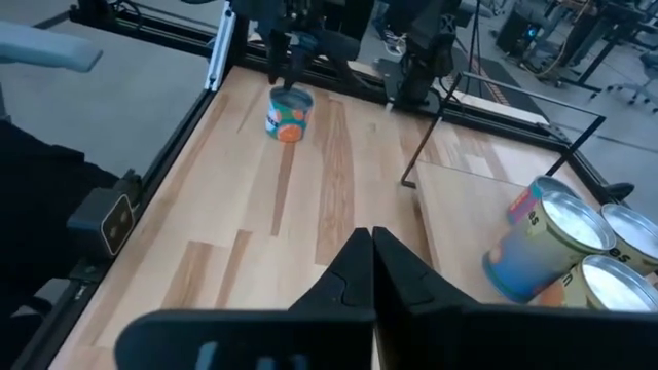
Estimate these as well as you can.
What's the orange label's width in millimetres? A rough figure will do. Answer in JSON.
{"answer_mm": 60}
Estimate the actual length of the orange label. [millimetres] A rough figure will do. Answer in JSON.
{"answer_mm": 85}
